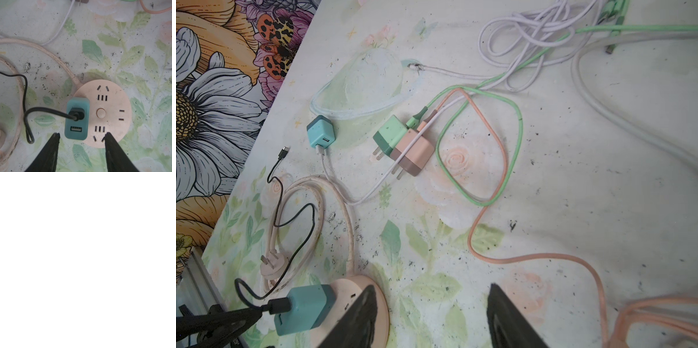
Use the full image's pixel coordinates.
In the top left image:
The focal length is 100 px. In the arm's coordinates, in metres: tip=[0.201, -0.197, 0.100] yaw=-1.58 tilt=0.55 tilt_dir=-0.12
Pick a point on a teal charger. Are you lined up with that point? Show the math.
Teal charger: pixel (76, 135)
Where the gripper would land: (80, 133)
Gap right in the picture ≈ -0.005 m
Gap up in the picture ≈ -0.002 m
Picture right, in the arm's axes = (cos(yaw), sin(yaw)) = (cos(-1.58), sin(-1.58)) = (-0.009, -1.000)
Picture up, in the arm's axes = (-sin(yaw), cos(yaw)) = (1.000, -0.009)
Move = gap right × picture right + gap up × picture up = -0.005 × (-0.009, -1.000) + (-0.002) × (1.000, -0.009) = (-0.002, 0.005) m
Goal = tip + move = (0.201, -0.197) + (-0.002, 0.005) = (0.199, -0.192) m
Length of the move = √((-0.002)² + 0.005²) = 0.005 m
Lined up (within 0.02 m)? 0.005 < 0.02, so yes
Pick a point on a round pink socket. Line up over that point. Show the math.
Round pink socket: pixel (111, 113)
Where the gripper would land: (80, 133)
Gap right in the picture ≈ 0.050 m
Gap up in the picture ≈ 0.010 m
Picture right, in the arm's axes = (cos(yaw), sin(yaw)) = (cos(-1.58), sin(-1.58)) = (-0.009, -1.000)
Picture up, in the arm's axes = (-sin(yaw), cos(yaw)) = (1.000, -0.009)
Move = gap right × picture right + gap up × picture up = 0.050 × (-0.009, -1.000) + 0.010 × (1.000, -0.009) = (0.010, -0.050) m
Goal = tip + move = (0.201, -0.197) + (0.010, -0.050) = (0.211, -0.247) m
Length of the move = √(0.010² + (-0.050)²) = 0.051 m
Already lined up (within 0.02 m)? 0.051 ≥ 0.02, so no
